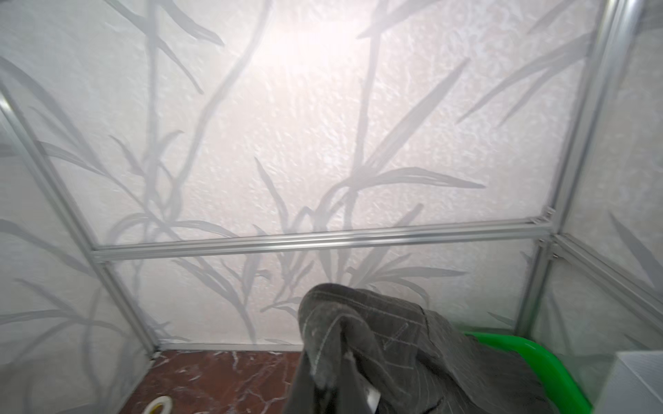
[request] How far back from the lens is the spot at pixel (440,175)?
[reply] Approximately 51 cm
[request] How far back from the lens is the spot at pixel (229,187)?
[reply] Approximately 58 cm
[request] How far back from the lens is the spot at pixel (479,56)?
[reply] Approximately 42 cm
